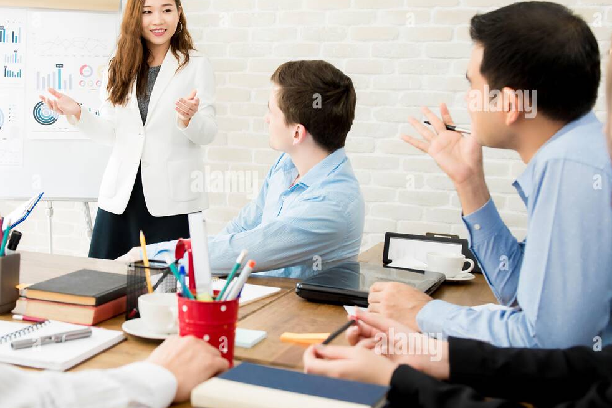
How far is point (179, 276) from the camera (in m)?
1.155
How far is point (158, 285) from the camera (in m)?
1.427
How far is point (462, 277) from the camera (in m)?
1.894
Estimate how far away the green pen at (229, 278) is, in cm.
116.6
